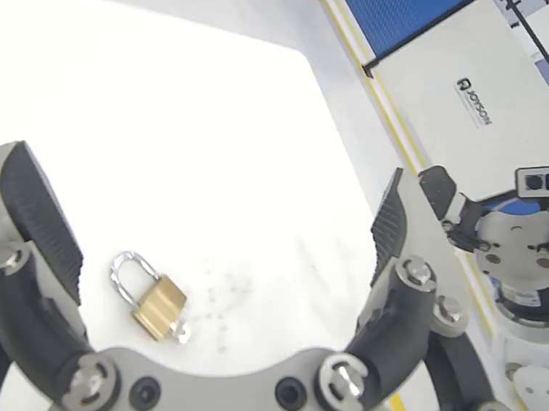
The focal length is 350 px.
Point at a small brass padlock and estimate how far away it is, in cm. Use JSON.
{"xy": [159, 310], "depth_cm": 29.8}
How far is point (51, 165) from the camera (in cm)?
29.7
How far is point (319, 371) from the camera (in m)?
0.06
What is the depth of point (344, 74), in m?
2.75
